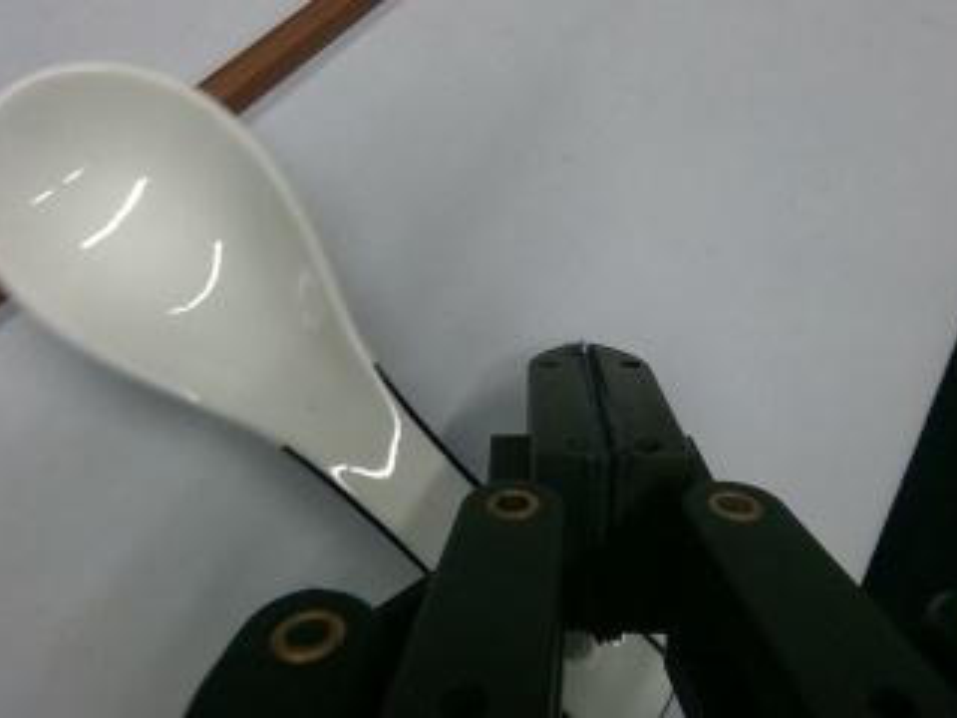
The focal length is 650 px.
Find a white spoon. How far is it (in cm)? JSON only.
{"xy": [145, 237], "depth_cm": 8.7}
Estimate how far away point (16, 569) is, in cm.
9.8
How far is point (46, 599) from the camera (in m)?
0.097
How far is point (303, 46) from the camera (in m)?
0.127
